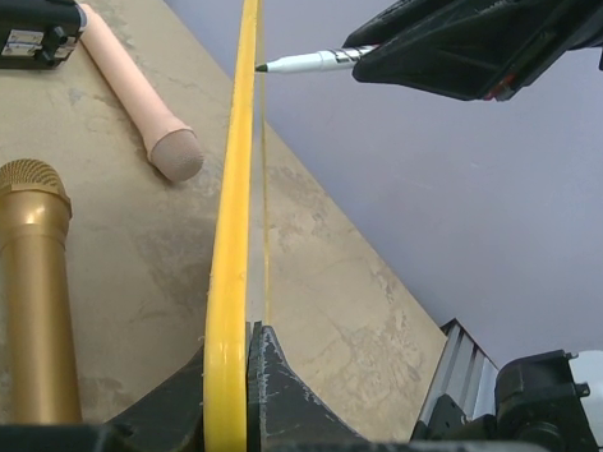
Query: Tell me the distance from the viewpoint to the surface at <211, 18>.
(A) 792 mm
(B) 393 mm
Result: A
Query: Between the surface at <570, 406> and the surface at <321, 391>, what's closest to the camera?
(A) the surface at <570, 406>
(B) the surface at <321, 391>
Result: A
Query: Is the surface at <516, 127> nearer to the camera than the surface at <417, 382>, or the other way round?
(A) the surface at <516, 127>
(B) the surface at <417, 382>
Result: B
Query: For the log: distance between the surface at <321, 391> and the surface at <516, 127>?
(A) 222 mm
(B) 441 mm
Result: B
